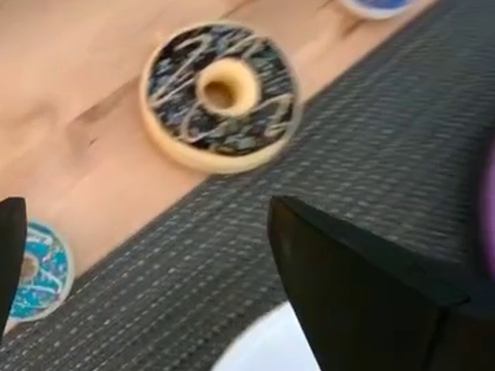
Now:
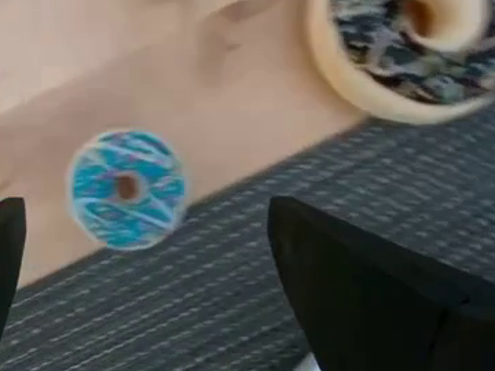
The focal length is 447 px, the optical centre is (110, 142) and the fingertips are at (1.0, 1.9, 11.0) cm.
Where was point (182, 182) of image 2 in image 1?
[63, 253]
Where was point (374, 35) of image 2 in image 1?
[181, 114]
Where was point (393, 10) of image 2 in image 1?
[193, 94]
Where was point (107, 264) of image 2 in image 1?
[22, 337]
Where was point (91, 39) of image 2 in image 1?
out of view
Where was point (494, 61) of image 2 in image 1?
[272, 116]
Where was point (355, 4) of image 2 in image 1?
[162, 95]
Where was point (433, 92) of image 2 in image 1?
[233, 146]
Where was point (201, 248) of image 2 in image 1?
[99, 307]
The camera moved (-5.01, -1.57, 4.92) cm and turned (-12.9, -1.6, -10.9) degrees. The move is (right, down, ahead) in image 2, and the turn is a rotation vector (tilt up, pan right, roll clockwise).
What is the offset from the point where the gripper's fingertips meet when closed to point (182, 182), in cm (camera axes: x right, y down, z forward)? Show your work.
In image 1: (63, 253)
Lens distortion: small
Without the rotation = (63, 253) rotated by (12.9, 1.6, 10.9) degrees = (67, 141)
Parallax in x = 67 − 182 = -115 px
Pixels from centre = 67 − 110 = -43 px
Depth = (focal length × move right − pixels from centre × move ahead) ÷ parallax = (447 × (-5.01) − (-43) × 4.92) ÷ (-115) = (-2239.47 − (-211.56)) ÷ (-115) = -2027.91 ÷ (-115) = 17.6 cm
Right of the camera = (x − centre x) × depth ÷ focal length = (182 − 110) × 17.6 ÷ 447 = 2.8 cm
Down from the camera = (y − centre y) × depth ÷ focal length = (182 − 142) × 17.6 ÷ 447 = 1.6 cm
Offset = (right, down, depth) − fingertips = (2.8, 1.6, 17.6) − (1.0, 1.9, 11.0) = (1.8, -0.3, 6.6) cm
Would closing now pinch that exact spot? no
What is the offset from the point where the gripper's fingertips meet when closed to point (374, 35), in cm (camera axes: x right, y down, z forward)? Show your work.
In image 1: (181, 114)
Lens distortion: small
Without the rotation = (181, 114) rotated by (12.9, 1.6, 10.9) degrees = (211, 26)
Parallax in x = 211 − 374 = -163 px
Pixels from centre = 211 − 110 = 101 px
Depth = (focal length × move right − pixels from centre × move ahead) ÷ parallax = (447 × (-5.01) − 101 × 4.92) ÷ (-163) = (-2239.47 − 496.92) ÷ (-163) = -2736.39 ÷ (-163) = 16.8 cm
Right of the camera = (x − centre x) × depth ÷ focal length = (374 − 110) × 16.8 ÷ 447 = 9.9 cm
Down from the camera = (y − centre y) × depth ÷ focal length = (35 − 142) × 16.8 ÷ 447 = -4.0 cm
Offset = (right, down, depth) − fingertips = (9.9, -4.0, 16.8) − (1.0, 1.9, 11.0) = (8.9, -5.9, 5.8) cm
Would closing now pinch that exact spot? no
